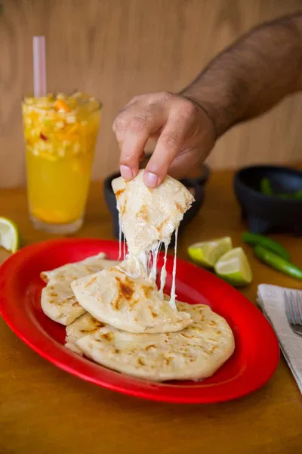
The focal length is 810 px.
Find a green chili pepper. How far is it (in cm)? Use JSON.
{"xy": [266, 244], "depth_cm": 90.7}
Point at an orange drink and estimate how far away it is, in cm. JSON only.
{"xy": [60, 157], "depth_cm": 86.1}
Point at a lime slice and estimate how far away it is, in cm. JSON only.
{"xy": [209, 251], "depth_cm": 85.4}
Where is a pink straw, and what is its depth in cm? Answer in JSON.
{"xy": [39, 66], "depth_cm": 85.7}
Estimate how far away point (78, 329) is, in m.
0.705
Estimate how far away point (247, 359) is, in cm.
69.8
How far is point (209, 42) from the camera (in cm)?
107.1
